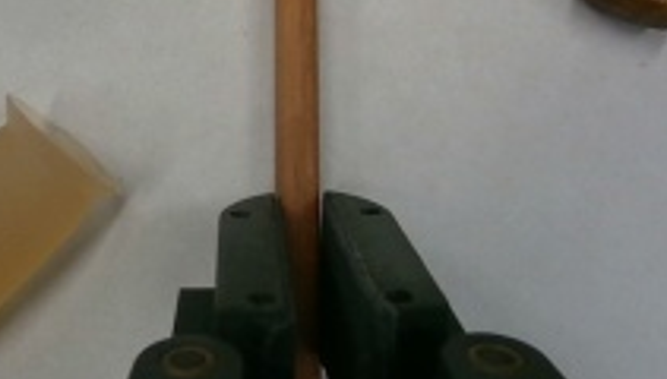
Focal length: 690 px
Q: distance between pixel <80, 80> and pixel <232, 11>, in cm? Return JSON.

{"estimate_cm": 2.7}

Estimate the distance from the camera to pixel <434, 225>. Measure in cm. Return JSON.

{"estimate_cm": 11.5}

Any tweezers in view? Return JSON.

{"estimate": false}

The brown chopstick seen at <295, 14> — depth, in cm? Return JSON.

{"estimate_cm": 10.1}

